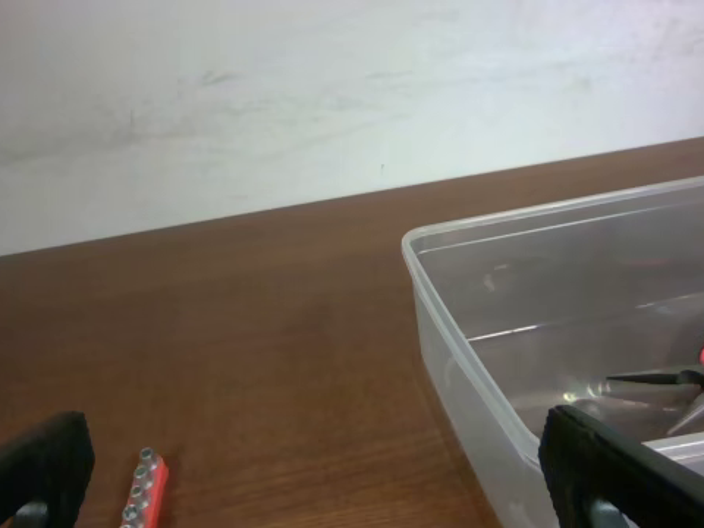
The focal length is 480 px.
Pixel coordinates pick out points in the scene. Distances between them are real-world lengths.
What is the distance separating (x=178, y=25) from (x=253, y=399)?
16.52 inches

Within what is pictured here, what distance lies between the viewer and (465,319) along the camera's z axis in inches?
13.84

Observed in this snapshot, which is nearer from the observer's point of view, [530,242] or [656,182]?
[530,242]

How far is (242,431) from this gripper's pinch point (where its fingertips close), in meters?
0.238

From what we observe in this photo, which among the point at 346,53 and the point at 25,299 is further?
the point at 346,53

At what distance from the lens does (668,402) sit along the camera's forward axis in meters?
0.303

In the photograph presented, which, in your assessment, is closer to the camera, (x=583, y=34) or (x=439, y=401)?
(x=439, y=401)

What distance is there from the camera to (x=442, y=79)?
0.588 m

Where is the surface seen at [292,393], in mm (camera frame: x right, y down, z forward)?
(-43, 92, 337)

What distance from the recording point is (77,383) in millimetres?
365

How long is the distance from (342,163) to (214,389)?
35.9cm

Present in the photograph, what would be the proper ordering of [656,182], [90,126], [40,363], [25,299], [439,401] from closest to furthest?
1. [439,401]
2. [40,363]
3. [25,299]
4. [90,126]
5. [656,182]

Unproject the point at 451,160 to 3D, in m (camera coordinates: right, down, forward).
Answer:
(0.129, -0.137, 0.639)

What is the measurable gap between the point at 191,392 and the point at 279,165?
13.31 inches

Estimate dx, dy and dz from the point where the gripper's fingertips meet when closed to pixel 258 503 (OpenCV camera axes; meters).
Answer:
(-0.046, 0.102, 0.170)

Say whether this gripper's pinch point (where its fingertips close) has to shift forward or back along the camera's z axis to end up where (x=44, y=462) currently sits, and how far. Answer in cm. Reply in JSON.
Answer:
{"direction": "back", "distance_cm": 1.9}

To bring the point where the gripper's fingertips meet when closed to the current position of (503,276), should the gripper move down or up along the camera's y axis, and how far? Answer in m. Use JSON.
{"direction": "up", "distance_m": 0.025}

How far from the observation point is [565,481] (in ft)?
0.294

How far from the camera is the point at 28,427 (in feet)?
1.081

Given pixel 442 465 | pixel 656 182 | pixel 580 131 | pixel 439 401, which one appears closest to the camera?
pixel 442 465

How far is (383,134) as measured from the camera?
60.6 centimetres

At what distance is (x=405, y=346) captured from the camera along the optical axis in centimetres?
36.8

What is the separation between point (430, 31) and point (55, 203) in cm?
50.3

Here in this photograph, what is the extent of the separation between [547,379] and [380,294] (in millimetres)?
157

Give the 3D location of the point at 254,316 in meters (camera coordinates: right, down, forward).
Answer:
(-0.088, 0.047, 0.423)

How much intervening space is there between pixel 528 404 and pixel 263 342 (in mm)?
203

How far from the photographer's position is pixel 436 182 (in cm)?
64.1
